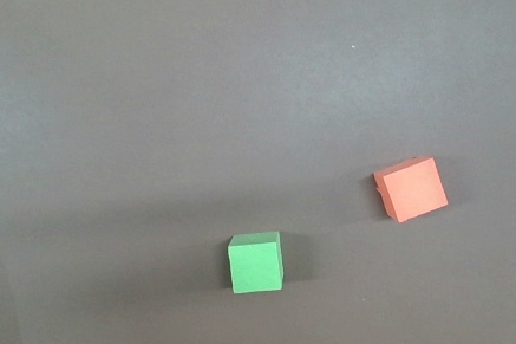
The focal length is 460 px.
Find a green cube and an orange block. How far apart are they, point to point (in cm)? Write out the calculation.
Green cube: at (255, 255), depth: about 54.9 cm
Orange block: at (410, 187), depth: about 53.0 cm
Offset in the image plane: about 19.8 cm
Depth offset = 54.9 - 53.0 = 1.9 cm
Straight-line distance = sqrt(offset in the image plane^2 + depth offset^2) = sqrt(19.8^2 + 1.9^2) = 19.9 cm
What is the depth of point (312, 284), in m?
0.614
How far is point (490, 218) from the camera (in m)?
0.594
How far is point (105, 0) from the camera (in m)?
0.560
